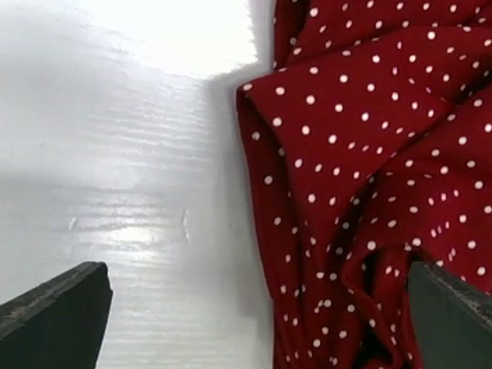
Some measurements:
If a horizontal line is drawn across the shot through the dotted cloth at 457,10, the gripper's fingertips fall below it.
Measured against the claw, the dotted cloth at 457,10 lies right.
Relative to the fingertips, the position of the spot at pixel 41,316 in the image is lower.
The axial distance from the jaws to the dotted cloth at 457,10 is 14 cm.
